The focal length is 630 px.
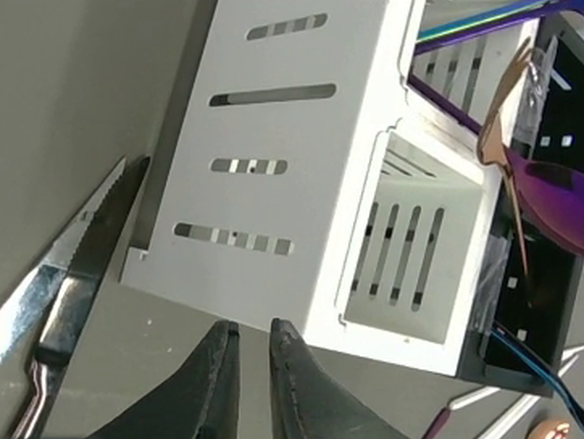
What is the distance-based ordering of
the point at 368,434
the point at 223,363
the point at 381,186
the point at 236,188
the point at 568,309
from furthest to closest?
the point at 568,309 > the point at 381,186 > the point at 236,188 > the point at 223,363 > the point at 368,434

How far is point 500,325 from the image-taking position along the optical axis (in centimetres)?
36.3

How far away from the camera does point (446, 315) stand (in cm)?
28.5

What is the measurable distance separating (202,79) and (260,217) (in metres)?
0.095

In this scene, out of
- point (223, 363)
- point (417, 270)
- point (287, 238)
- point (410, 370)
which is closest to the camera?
point (223, 363)

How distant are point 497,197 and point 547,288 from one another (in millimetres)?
97

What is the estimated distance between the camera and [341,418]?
87 mm

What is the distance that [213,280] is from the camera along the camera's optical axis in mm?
259

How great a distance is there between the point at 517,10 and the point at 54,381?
0.901ft

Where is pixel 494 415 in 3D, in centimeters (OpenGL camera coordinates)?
(18.8, -18.3, -59.1)

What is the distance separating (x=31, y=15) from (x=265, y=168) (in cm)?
12.4

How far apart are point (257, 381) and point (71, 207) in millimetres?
161

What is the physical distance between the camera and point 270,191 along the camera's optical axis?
250 mm

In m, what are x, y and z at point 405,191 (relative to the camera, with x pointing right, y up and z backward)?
(0.056, 0.014, -0.320)

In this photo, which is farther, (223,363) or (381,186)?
(381,186)

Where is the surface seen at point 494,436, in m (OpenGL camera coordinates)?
(0.187, -0.202, -0.586)

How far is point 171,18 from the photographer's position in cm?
32.1

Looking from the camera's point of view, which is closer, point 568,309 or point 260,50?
point 260,50

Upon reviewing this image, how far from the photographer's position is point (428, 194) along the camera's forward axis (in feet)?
1.018

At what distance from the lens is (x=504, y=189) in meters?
0.307

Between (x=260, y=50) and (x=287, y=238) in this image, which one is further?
(x=260, y=50)

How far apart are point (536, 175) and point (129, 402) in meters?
0.225

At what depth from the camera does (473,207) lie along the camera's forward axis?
0.960ft
